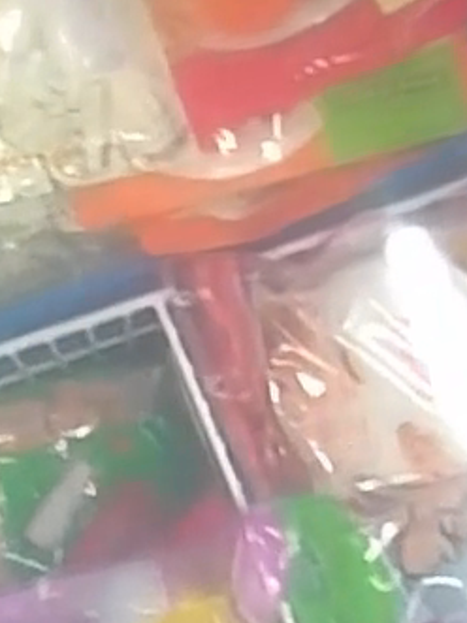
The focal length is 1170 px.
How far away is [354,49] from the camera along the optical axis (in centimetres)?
53.3

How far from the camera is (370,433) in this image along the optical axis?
592 mm

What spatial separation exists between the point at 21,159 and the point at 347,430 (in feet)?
0.690

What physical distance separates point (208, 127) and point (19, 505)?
23.4cm

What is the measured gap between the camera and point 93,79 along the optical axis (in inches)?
20.60

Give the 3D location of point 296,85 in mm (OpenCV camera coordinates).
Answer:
(30, -107, 548)

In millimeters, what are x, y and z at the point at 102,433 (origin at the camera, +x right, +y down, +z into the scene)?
(-75, 70, 675)

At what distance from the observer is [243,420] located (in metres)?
0.592

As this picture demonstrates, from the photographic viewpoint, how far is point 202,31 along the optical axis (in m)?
0.529

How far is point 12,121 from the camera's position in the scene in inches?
20.26

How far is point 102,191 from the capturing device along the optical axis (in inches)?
21.47

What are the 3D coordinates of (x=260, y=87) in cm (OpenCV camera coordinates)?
(1.3, -10.5, 54.3)

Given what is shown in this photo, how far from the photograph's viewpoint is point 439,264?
59.0 centimetres

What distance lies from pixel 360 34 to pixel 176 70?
0.085 metres

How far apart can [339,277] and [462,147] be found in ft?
0.304

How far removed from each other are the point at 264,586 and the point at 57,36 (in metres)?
0.273

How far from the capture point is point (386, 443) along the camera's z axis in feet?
1.949
